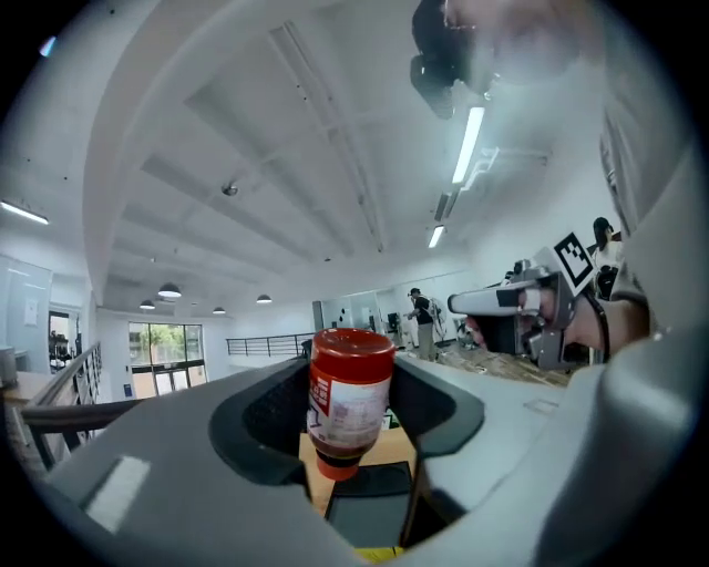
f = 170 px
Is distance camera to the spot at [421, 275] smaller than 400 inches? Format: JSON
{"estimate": true}
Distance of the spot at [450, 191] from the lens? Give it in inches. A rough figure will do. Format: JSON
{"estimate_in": 87}
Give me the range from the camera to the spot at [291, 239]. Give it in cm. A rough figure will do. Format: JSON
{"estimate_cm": 472}
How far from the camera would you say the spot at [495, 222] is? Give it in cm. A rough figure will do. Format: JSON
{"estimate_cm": 352}
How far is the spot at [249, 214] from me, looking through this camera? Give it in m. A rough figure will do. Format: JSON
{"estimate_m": 3.29}
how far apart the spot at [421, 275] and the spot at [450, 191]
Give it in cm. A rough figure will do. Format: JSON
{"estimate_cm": 377}
